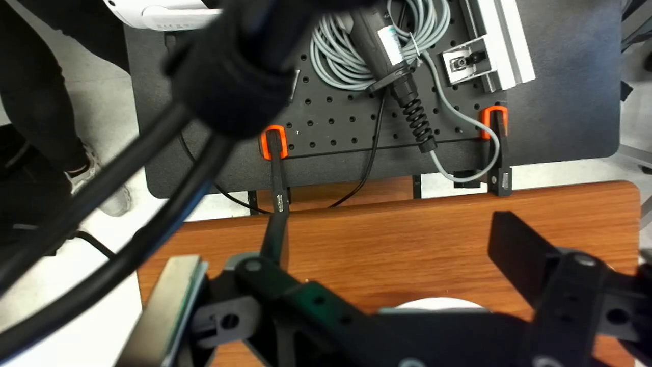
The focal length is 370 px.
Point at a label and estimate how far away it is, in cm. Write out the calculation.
Location: (388, 34)
Opposite edges: (384, 27), (400, 62)
Apparent size = √((400 − 384)² + (62 − 27)²) = 38 px
Physical size ≈ 4.2 cm
Depth = focal length × physical size ÷ apparent size = 370 × 4.2 ÷ 38 = 40.9 cm
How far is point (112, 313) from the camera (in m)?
1.31
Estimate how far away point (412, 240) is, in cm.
45.7
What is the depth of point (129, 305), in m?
1.31
